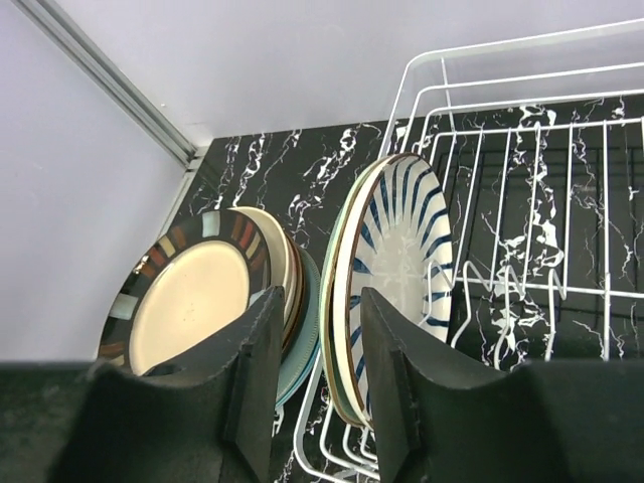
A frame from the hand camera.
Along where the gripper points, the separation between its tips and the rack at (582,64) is 13 inches.
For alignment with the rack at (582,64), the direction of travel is right.
